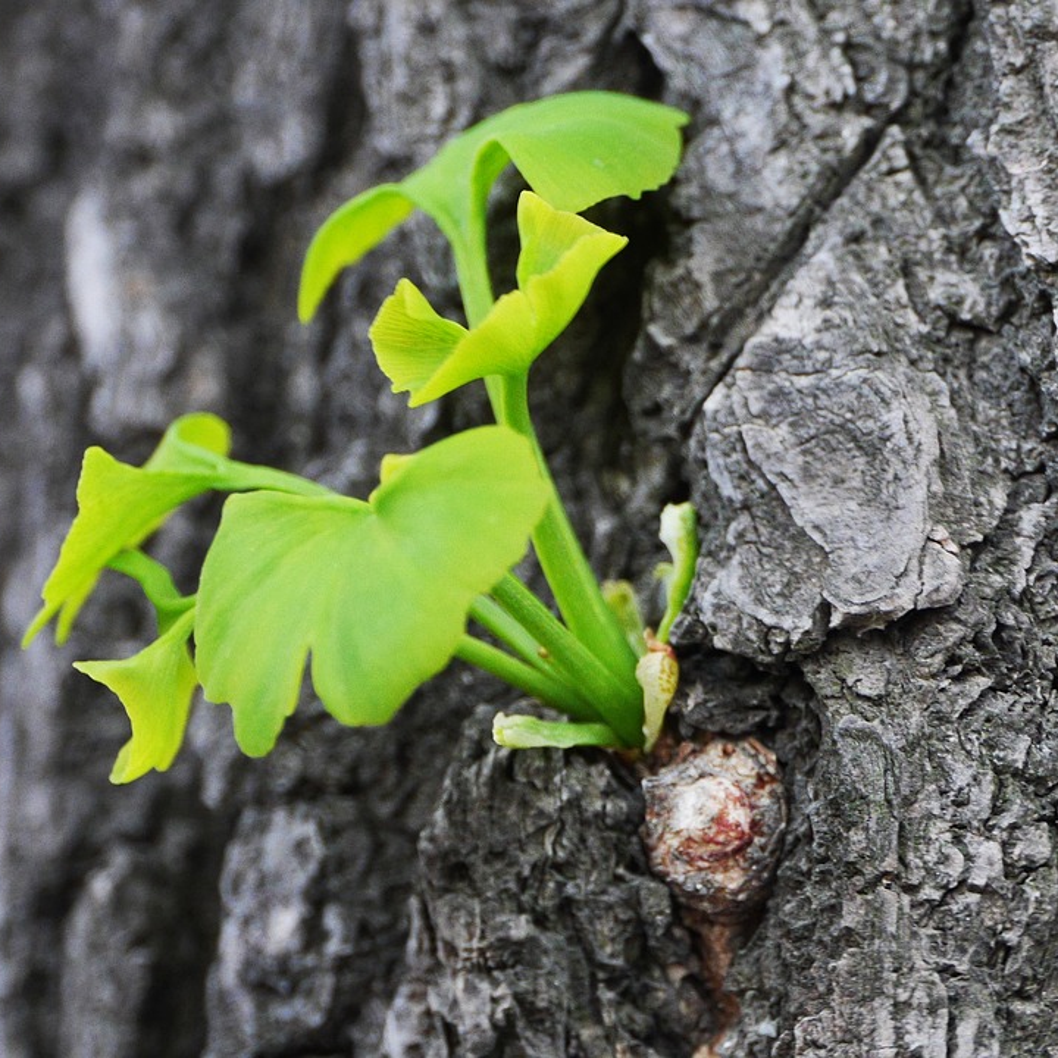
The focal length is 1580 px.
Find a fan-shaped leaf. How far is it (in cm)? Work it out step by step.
Location: (473, 160)
Opposite edges: (309, 247), (685, 115)
Size in pixels = sqrt((685 - 309)^2 + (247 - 115)^2) = 398 px
Actual size ≈ 4.0 cm
Depth = focal length * actual size / size in pixels = 1580 * 4.0 / 398 = 15.9 cm
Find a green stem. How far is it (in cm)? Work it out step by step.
Location: (553, 523)
Opposite edges: (459, 241), (637, 711)
Size in pixels = sqrt((637 - 459)^2 + (711 - 241)^2) = 503 px
Actual size ≈ 4.7 cm
Depth = focal length * actual size / size in pixels = 1580 * 4.7 / 503 = 14.8 cm
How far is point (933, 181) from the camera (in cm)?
16.5
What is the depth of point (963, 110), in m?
0.165
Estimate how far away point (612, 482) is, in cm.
18.0
